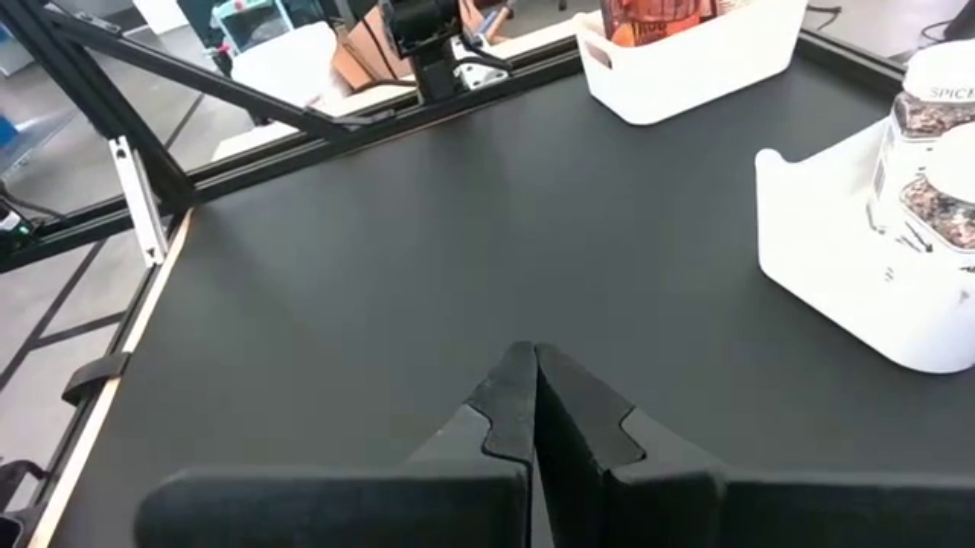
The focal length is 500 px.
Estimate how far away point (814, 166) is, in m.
0.31
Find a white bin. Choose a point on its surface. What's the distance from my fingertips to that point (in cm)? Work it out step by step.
Where the fingertips would meet: pixel (536, 360), depth ≈ 10.9 cm
White bin: pixel (651, 81), depth ≈ 46.2 cm
Ahead = object depth - fingertip depth = 46.2 - 10.9 = 35.3 cm
Right of the fingertips ≈ 14.2 cm
Down from the fingertips ≈ -20.2 cm
Straight-line distance = √(ahead² + right² + down²) = √(35.3² + 14.2² + (-20.2)²) = 43.1 cm
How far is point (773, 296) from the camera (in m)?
0.32
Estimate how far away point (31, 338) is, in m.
2.07
